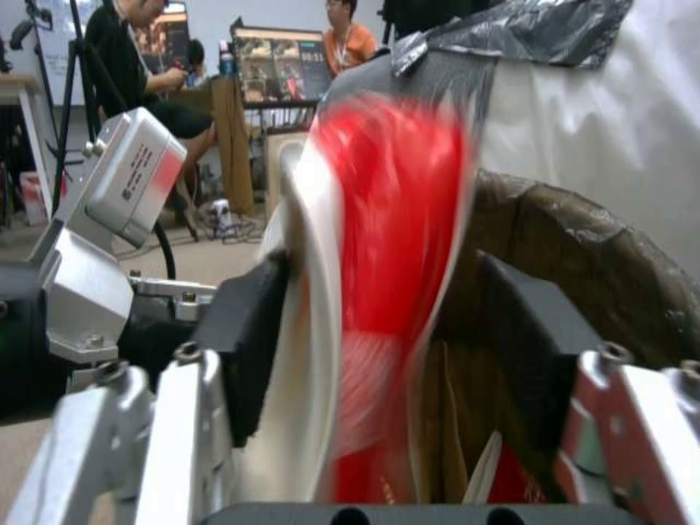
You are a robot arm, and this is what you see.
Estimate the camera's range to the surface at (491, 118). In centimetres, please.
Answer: 45.0 centimetres.
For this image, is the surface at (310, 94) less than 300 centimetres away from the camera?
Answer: Yes.
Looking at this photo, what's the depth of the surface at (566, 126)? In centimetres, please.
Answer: 37.1 centimetres.
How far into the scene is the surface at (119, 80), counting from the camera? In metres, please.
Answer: 1.767 metres.
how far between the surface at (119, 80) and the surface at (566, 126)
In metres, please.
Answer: 2.050 metres.
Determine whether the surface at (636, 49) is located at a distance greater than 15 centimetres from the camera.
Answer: Yes.
